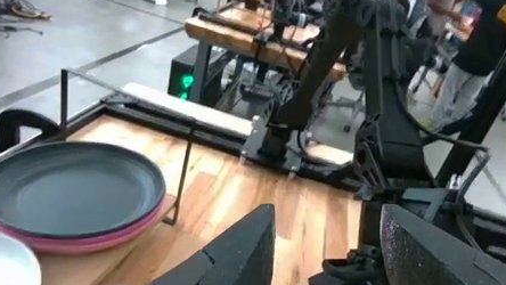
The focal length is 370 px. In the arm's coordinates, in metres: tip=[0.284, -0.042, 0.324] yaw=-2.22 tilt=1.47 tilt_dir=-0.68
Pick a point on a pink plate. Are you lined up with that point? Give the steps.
Pink plate: pixel (81, 246)
Where the gripper would land if lowered vertically: below the image
Error right in the image ≈ -0.180 m
Error up in the image ≈ 0.220 m
Image right, in the arm's axes = (cos(yaw), sin(yaw)) = (cos(-2.22), sin(-2.22)) = (-0.605, -0.797)
Image up, in the arm's axes = (-sin(yaw), cos(yaw)) = (0.797, -0.605)
Move = error right · image right + error up · image up = -0.180 · (-0.605, -0.797) + 0.220 · (0.797, -0.605) = (0.284, 0.010) m
Goal = tip + move = (0.284, -0.042) + (0.284, 0.010) = (0.568, -0.032) m
Length of the move = √(0.284² + 0.010²) = 0.284 m
Lined up (within 0.02 m)? 0.284 ≥ 0.02, so no
